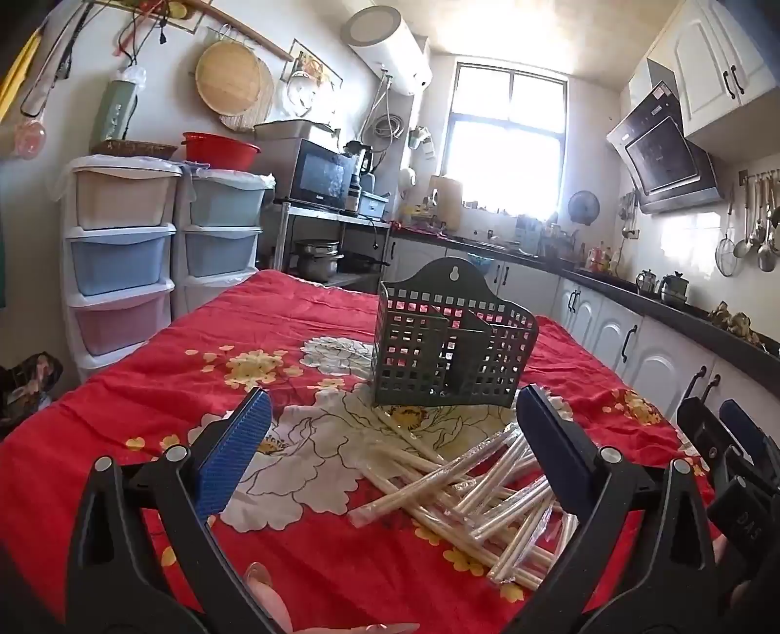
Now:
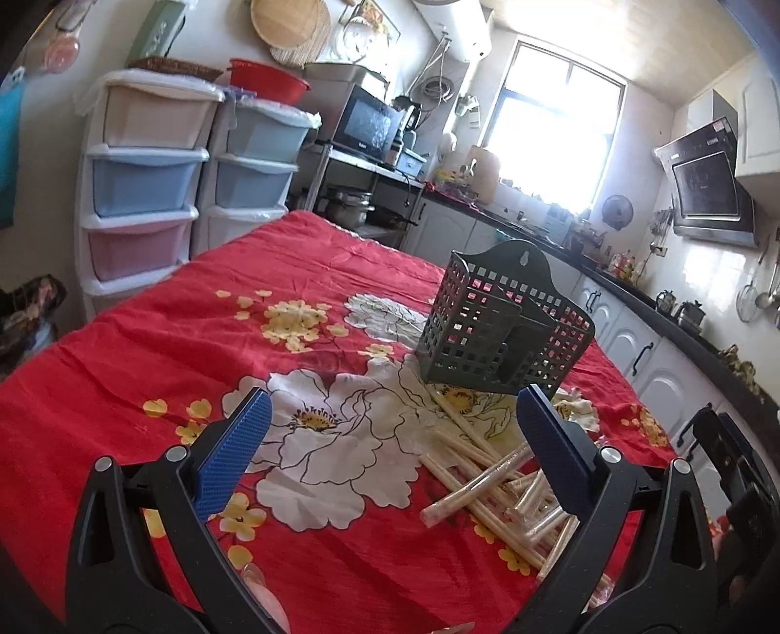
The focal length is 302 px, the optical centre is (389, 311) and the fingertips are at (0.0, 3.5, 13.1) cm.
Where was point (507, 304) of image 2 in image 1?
[441, 320]
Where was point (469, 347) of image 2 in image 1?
[408, 367]
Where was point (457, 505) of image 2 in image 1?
[390, 507]
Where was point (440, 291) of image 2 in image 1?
[377, 321]
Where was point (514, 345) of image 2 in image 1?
[459, 357]
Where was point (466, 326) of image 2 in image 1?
[399, 348]
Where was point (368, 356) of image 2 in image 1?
[318, 389]
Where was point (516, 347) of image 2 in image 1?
[461, 359]
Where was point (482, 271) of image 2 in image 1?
[415, 295]
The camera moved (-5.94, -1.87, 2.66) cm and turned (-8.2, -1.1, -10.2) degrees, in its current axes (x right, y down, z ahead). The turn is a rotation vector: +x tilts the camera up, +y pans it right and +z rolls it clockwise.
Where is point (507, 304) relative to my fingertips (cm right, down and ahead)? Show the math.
Match in image 1: (441, 320)
Lens distortion: too large to triangulate
Depth ~ 26.3 cm
Right of the camera ~ 10.9 cm
Down from the camera ~ -0.6 cm
Offset = (right, down, depth) - fingertips = (10.9, -0.6, 26.3) - (0.0, 3.5, 13.1) = (10.9, -4.1, 13.2) cm
Between the fingers? no
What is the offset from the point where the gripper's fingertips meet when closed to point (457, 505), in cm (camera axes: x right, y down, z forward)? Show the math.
Match in image 1: (390, 507)
Lens distortion: too large to triangulate
Depth ~ 15.4 cm
Right of the camera ~ 4.2 cm
Down from the camera ~ 11.9 cm
Offset = (right, down, depth) - fingertips = (4.2, 11.9, 15.4) - (0.0, 3.5, 13.1) = (4.2, 8.4, 2.3) cm
Between the fingers? no
